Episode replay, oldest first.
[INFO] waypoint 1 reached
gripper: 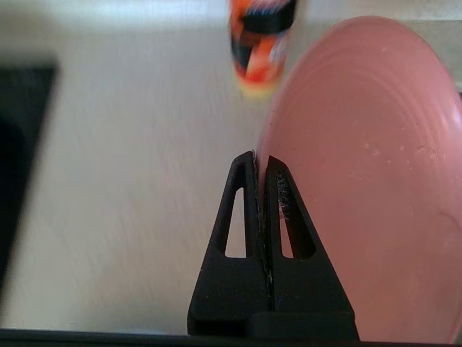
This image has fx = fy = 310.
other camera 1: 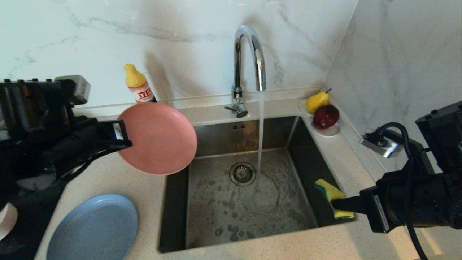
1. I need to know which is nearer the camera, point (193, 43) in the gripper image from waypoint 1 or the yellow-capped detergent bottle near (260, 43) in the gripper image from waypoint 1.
The yellow-capped detergent bottle near (260, 43) in the gripper image from waypoint 1.
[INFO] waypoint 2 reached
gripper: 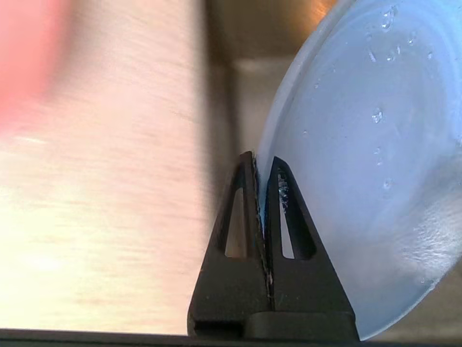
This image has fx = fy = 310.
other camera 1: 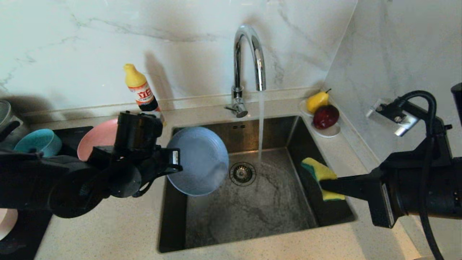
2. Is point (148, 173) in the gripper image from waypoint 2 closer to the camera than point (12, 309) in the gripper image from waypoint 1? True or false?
True.
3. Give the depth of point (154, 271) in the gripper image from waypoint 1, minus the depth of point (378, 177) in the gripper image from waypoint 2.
10.5 centimeters.
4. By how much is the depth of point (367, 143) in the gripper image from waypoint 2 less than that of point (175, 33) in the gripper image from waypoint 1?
21.8 centimeters.
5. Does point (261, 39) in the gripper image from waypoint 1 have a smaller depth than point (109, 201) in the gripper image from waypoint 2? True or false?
False.
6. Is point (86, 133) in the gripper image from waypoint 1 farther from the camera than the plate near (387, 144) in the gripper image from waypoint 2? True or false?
True.
